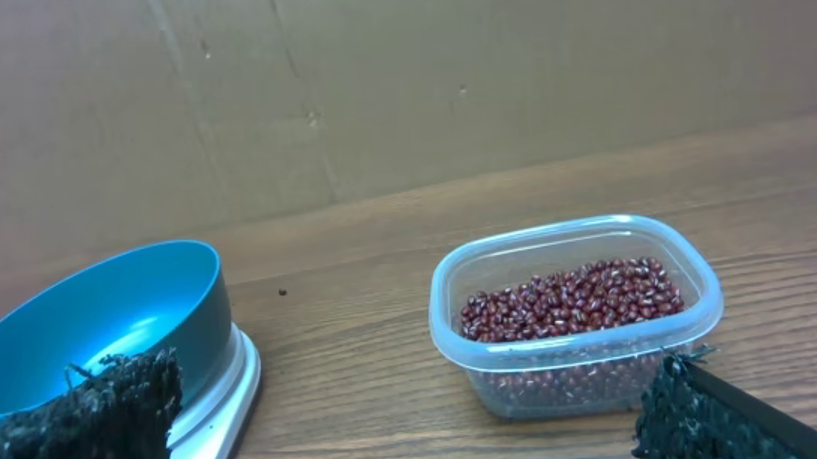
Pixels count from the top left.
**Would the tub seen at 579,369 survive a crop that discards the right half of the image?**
no

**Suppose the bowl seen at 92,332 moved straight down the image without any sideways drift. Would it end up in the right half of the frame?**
no

